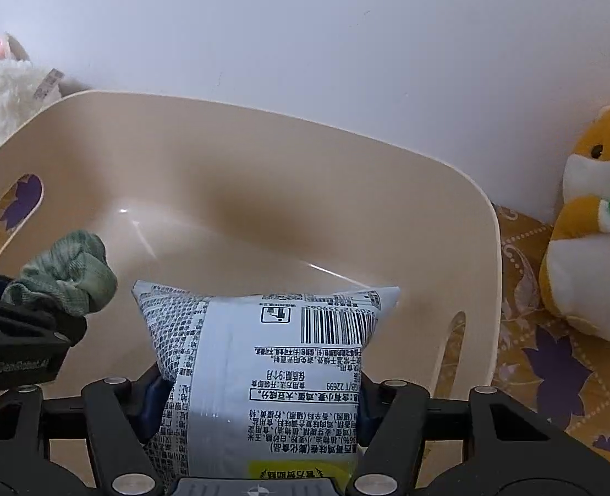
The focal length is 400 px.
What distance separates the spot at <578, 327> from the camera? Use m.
about 0.252 m

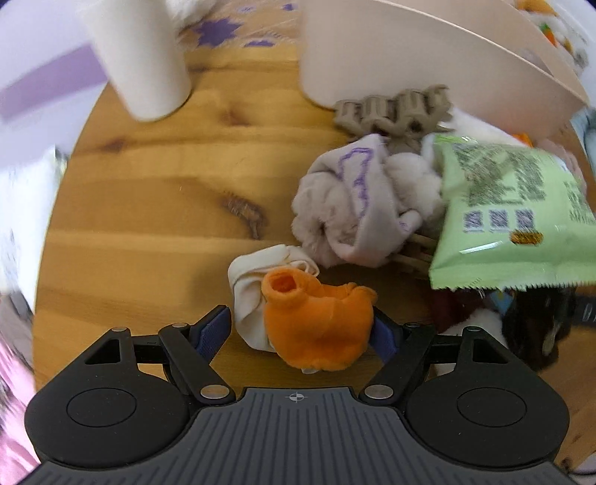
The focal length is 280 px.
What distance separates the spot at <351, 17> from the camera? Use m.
about 0.122 m

